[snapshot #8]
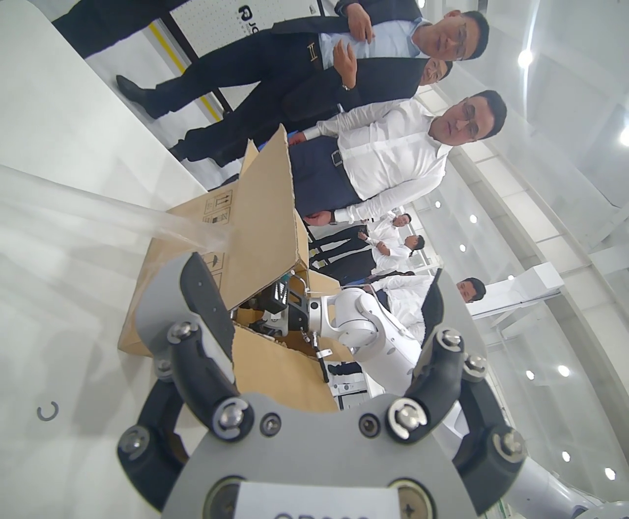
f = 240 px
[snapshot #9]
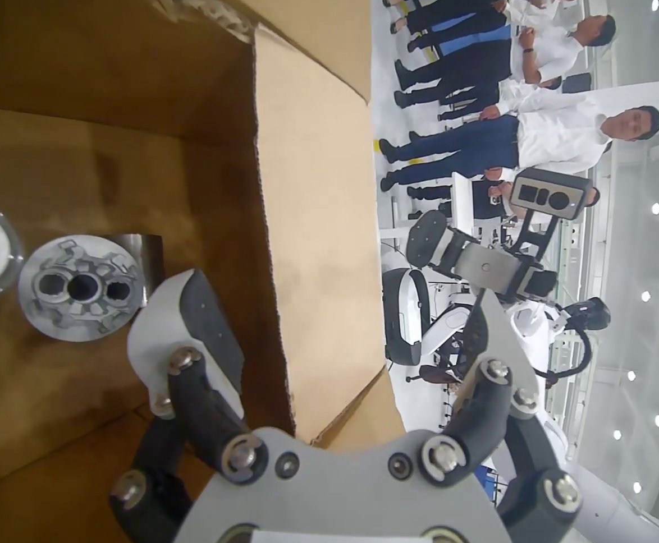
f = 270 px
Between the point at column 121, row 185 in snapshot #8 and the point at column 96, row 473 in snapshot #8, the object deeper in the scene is the point at column 121, row 185 in snapshot #8.
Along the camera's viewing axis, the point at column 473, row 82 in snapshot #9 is 84.8 inches out.
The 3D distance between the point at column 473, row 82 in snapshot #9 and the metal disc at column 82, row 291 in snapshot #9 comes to 114.2 inches.
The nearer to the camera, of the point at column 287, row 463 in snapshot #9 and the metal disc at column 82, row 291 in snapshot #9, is the point at column 287, row 463 in snapshot #9.
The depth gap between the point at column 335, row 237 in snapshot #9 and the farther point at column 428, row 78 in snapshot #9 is 85.0 inches.
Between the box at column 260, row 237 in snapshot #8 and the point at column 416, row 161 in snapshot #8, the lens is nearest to the box at column 260, row 237 in snapshot #8.
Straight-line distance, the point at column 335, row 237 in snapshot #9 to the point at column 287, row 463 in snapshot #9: 5.2 inches.
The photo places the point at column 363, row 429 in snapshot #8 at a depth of 2.3 inches.
